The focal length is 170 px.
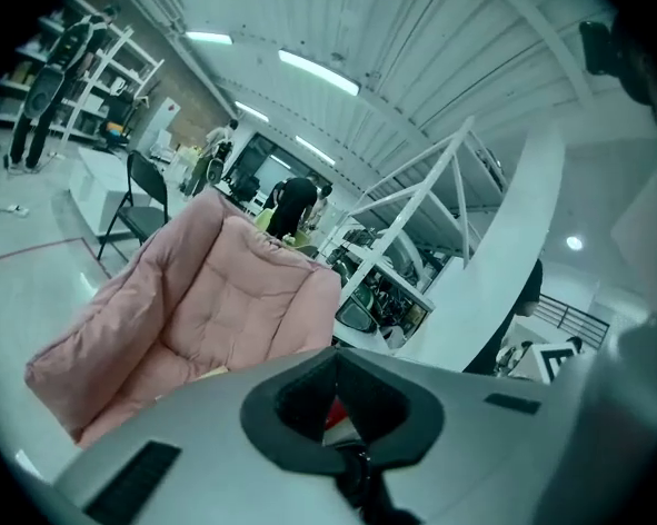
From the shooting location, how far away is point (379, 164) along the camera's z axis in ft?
11.297

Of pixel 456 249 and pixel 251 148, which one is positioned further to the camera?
pixel 251 148

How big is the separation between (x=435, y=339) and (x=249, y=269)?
92.1 centimetres

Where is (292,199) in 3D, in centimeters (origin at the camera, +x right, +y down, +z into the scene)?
(-45.6, -80.3, 205.9)

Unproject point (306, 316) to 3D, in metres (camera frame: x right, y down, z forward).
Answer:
(-0.079, 0.190, 0.574)

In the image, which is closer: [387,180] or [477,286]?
[477,286]

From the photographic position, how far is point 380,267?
2.473 feet

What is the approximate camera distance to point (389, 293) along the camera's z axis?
371.9 centimetres

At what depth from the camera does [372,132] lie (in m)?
2.587

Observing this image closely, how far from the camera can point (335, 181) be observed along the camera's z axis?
4858mm

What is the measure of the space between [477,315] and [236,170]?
646.5 cm

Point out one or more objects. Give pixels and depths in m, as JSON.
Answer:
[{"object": "pink chair", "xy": [219, 298], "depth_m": 0.520}]

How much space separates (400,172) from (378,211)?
0.445 metres

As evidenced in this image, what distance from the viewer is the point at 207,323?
484mm

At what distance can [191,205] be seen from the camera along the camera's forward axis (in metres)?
0.446

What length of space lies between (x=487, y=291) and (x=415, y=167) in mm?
1133

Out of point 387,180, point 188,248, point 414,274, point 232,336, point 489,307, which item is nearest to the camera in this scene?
point 188,248

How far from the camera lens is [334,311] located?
0.615 m
